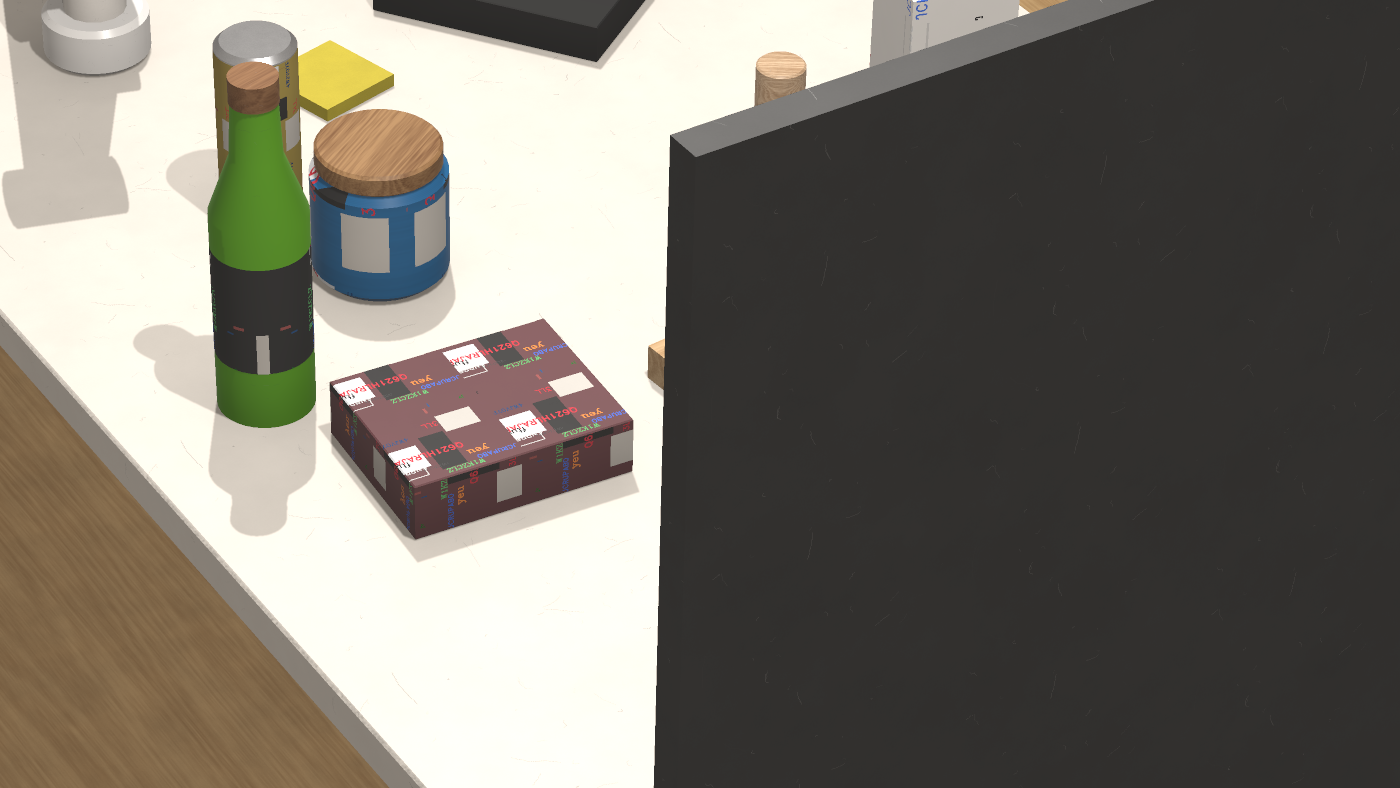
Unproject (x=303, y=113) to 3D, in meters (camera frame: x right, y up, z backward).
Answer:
(-0.264, 0.187, -2.863)

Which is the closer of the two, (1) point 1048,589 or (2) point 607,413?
(1) point 1048,589

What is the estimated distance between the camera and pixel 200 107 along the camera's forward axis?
286.6 cm

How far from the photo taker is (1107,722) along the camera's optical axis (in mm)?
2201

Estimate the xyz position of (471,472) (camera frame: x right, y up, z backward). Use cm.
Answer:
(-13.2, -4.5, -249.4)

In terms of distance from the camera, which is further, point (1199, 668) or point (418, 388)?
point (418, 388)

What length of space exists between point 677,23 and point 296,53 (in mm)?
370

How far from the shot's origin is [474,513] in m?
2.513

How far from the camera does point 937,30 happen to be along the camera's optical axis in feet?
8.608

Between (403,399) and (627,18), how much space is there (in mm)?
506

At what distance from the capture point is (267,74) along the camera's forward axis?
2472 millimetres

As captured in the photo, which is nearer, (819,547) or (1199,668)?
(819,547)

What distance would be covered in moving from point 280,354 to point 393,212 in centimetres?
14.1

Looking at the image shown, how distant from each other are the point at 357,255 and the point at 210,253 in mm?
154

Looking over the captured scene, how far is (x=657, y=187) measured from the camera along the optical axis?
2803mm

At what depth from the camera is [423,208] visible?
265.7 cm

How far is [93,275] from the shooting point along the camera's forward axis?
8.882ft
